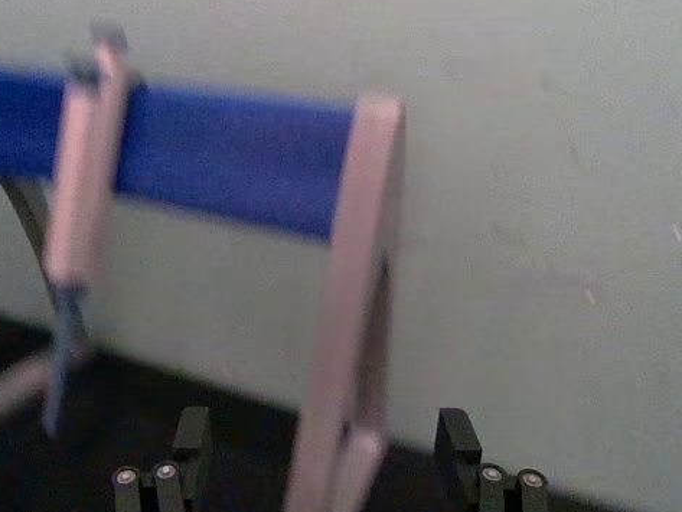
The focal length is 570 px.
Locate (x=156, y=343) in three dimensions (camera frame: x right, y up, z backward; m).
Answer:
(-0.170, -0.081, -0.513)

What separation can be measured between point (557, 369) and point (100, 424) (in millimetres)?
345

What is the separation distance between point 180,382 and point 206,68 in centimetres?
26.9

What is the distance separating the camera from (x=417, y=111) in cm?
37.4

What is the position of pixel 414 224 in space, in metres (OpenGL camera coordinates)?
(0.051, 0.022, -0.401)

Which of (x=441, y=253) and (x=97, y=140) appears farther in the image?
(x=441, y=253)

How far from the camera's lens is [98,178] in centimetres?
29.8

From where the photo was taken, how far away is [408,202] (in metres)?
0.397

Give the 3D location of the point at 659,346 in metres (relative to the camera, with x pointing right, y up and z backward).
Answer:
(0.204, -0.058, -0.380)

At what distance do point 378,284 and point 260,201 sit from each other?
8.7cm

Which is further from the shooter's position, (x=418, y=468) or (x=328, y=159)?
(x=418, y=468)

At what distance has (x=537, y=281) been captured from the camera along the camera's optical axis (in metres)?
0.389

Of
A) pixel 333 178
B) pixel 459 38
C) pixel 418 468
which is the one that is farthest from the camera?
pixel 418 468

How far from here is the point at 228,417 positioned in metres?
0.461

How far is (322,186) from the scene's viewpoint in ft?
0.920

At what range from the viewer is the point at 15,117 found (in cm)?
33.7

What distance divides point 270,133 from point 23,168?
0.170 m

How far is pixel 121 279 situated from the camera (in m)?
0.502

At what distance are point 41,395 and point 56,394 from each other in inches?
6.43

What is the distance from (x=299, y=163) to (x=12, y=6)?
1.114 feet

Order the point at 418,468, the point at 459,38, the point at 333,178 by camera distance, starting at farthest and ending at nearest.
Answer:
the point at 418,468
the point at 459,38
the point at 333,178

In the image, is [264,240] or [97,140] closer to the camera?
[97,140]

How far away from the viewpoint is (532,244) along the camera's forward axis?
38.2cm
